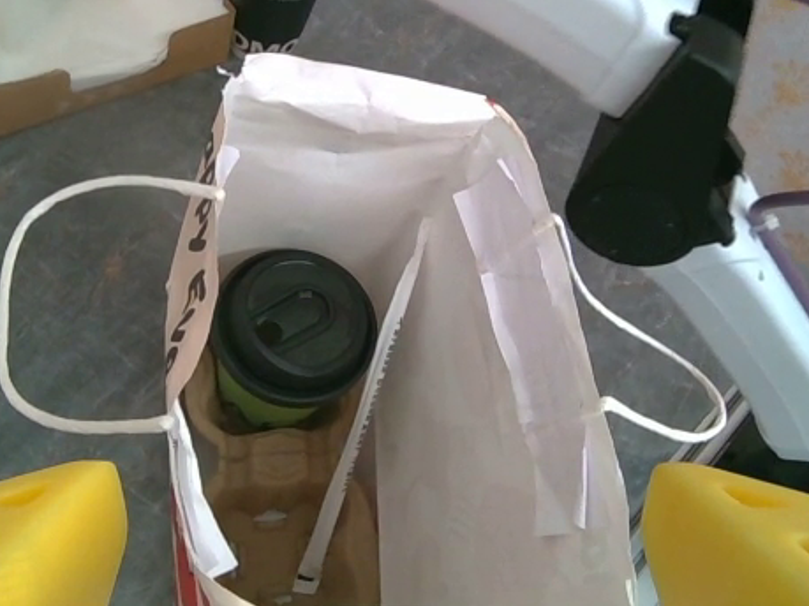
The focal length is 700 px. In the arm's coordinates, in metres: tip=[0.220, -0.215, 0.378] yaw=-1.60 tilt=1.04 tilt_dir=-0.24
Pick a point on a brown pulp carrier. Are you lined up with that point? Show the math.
Brown pulp carrier: at (284, 492)
Going straight down, the gripper lands at: (241, 581)
Offset right in the picture ≈ 0.051 m
Offset up in the picture ≈ 0.067 m
Picture right, in the arm's axes = (cos(yaw), sin(yaw)) = (cos(-1.60), sin(-1.60)) = (-0.029, -1.000)
Picture up, in the arm's axes = (-sin(yaw), cos(yaw)) = (1.000, -0.029)
Move = offset right · picture right + offset up · picture up = 0.051 · (-0.029, -1.000) + 0.067 · (1.000, -0.029) = (0.066, -0.053) m
Target = tip + move = (0.220, -0.215) + (0.066, -0.053) = (0.286, -0.268) m
Distance to move = √(0.066² + (-0.053)²) = 0.085 m
Lined up (within 0.02 m)? 0.085 ≥ 0.02, so no
